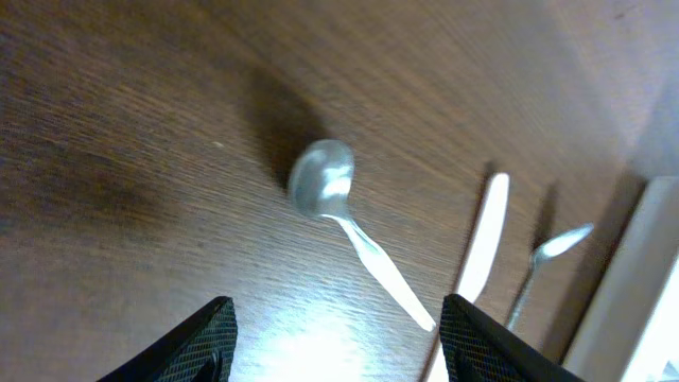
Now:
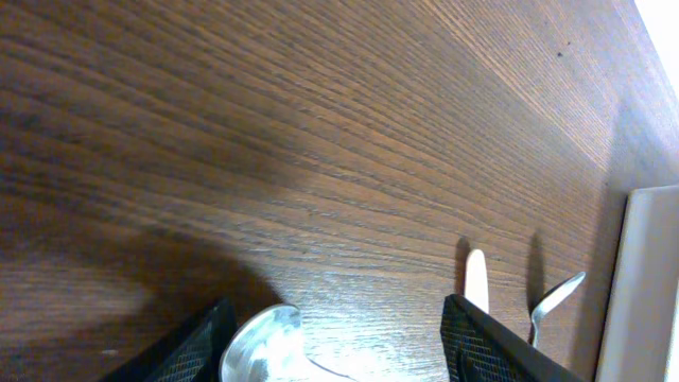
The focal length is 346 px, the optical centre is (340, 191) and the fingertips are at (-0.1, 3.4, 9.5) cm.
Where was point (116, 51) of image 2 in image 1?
out of view
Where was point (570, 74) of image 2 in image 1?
[626, 40]
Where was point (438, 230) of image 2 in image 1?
[475, 144]
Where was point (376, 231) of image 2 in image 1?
[425, 124]
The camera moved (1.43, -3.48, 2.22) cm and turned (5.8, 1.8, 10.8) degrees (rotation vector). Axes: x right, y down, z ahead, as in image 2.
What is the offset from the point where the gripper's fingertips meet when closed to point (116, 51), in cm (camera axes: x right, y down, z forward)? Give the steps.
Match in image 1: out of view, so can't triangulate
Depth by eye ≈ 7.7 cm
Right of the camera = (x − centre x) × depth / focal length = (116 − 340) × 7.7 / 346 = -5.0 cm
Down from the camera = (y − centre y) × depth / focal length = (51 − 191) × 7.7 / 346 = -3.1 cm
From the fingertips = (right, down, depth) − fingertips = (-5.0, -3.1, 7.7) − (-0.1, 3.4, 9.5) = (-4.9, -6.5, -1.8) cm
Would closing now pinch that exact spot? no
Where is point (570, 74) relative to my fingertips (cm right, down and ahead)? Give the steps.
Match in image 1: (626, 40)
Lens distortion: small
Without the rotation = (626, 40) rotated by (-5.8, -1.8, -10.8) degrees = (569, 37)
Disparity in y = 37 − 74 = -37 px
Pixels from centre = 37 − 191 = -154 px
Depth = (focal length × move down − pixels from centre × move ahead) / disparity = (346 × (-3.48) − (-154) × 2.22) / (-37) = (-1204.08 − (-341.88)) / (-37) = -862.2 / (-37) = 23.3 cm
Right of the camera ≈ 15.7 cm
Down from the camera ≈ -7.9 cm
From the fingertips = (right, down, depth) − fingertips = (15.7, -7.9, 23.3) − (-0.1, 3.4, 9.5) = (15.8, -11.3, 13.8) cm
Would closing now pinch that exact spot? no
